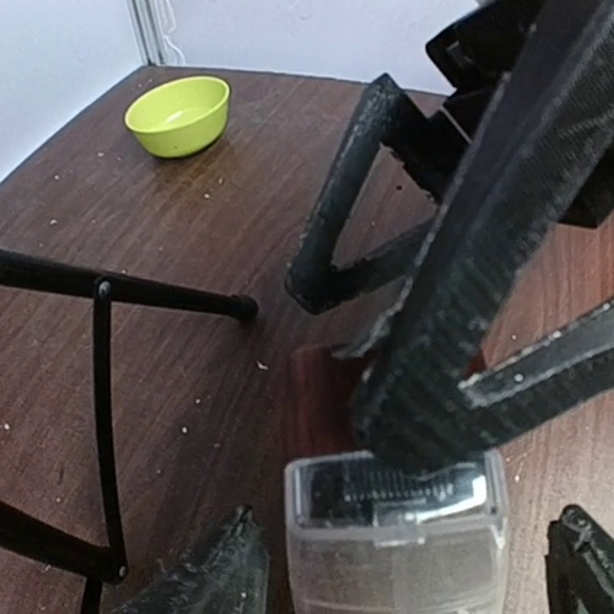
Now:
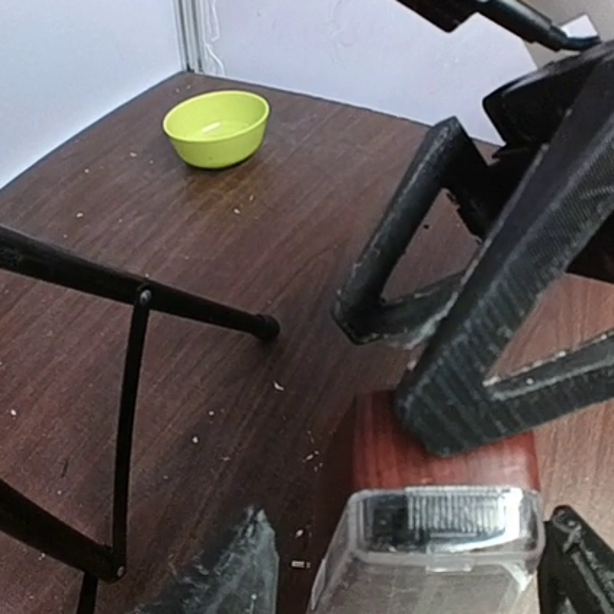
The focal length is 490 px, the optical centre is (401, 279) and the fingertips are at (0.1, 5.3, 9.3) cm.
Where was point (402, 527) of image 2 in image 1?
[339, 498]
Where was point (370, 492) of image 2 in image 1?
[304, 461]
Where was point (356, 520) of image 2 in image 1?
[292, 494]
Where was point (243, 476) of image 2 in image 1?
[235, 462]
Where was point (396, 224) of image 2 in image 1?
[337, 190]
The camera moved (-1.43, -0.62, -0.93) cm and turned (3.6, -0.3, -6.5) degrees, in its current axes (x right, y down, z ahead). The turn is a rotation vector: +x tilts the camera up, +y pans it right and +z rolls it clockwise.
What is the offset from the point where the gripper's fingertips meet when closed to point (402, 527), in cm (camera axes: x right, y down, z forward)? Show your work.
Match in image 1: (339, 498)
Lens distortion: large, but it has little effect on this depth
With the camera's turn undone = (339, 498) rotated by (-3.6, 0.3, 6.5) degrees = (313, 527)
Disparity in x = 313 − 402 = -89 px
Pixels from centre = 313 − 401 = -88 px
Depth = (focal length × move right − pixels from centre × move ahead) ÷ disparity = (490 × (-1.43) − (-88) × (-0.93)) ÷ (-89) = (-700.7 − 81.84) ÷ (-89) = -782.54 ÷ (-89) = 8.8 cm
Right of the camera ≈ 0.0 cm
Down from the camera ≈ 4.9 cm
Offset = (right, down, depth) − fingertips = (0.0, 4.9, 8.8) − (0.1, 5.3, 9.3) = (-0.1, -0.4, -0.5) cm
If I closed now, would that point be between the fingertips? yes
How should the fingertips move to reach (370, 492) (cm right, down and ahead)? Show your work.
Match in image 1: (304, 461)
Lens distortion: large, but it has little effect on this depth
With the camera's turn undone = (304, 461) rotated by (-3.6, 0.3, 6.5) degrees = (282, 484)
Disparity in x = 282 − 370 = -88 px
Pixels from centre = 282 − 401 = -119 px
Depth = (focal length × move right − pixels from centre × move ahead) ÷ disparity = (490 × (-1.43) − (-119) × (-0.93)) ÷ (-88) = (-700.7 − 110.67) ÷ (-88) = -811.37 ÷ (-88) = 9.2 cm
Right of the camera ≈ -0.6 cm
Down from the camera ≈ 4.3 cm
Offset = (right, down, depth) − fingertips = (-0.6, 4.3, 9.2) − (0.1, 5.3, 9.3) = (-0.7, -1.0, -0.1) cm
If I closed now, would that point be between the fingertips? yes
